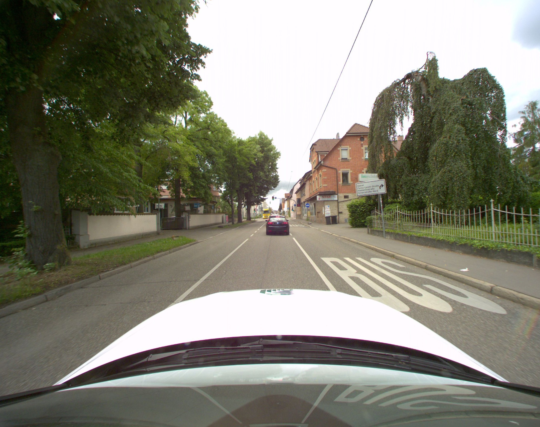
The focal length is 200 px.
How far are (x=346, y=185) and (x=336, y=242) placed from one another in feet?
52.6

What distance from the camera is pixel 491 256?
18.8 feet

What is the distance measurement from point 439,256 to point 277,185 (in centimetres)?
4101

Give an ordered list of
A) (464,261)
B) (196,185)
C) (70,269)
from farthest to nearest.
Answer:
(196,185) → (464,261) → (70,269)

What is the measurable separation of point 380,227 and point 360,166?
15.2 meters

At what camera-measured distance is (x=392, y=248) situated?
794cm

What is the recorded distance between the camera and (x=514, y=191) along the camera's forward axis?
33.9 ft

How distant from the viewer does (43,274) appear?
4628mm

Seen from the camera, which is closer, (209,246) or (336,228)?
(209,246)

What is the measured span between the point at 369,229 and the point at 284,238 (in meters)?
5.63

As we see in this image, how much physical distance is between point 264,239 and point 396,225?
23.5 ft

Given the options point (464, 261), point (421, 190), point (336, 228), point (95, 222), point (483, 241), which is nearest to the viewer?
point (464, 261)

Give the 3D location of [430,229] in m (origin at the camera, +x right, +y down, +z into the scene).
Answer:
(7.44, 0.82, 9.61)

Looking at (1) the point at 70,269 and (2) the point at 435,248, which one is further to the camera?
(2) the point at 435,248

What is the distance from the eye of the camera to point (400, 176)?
14.3m

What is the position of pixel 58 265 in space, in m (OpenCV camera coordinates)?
(-5.49, 1.35, 5.15)

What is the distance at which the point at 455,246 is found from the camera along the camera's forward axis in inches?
270

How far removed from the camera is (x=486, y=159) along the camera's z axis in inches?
416

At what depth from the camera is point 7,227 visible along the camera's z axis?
9727 millimetres

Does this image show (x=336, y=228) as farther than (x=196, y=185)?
No

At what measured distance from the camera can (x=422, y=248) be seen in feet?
25.6

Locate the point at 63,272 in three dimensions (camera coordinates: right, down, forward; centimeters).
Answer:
(-514, 144, 493)

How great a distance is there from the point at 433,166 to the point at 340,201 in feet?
49.7
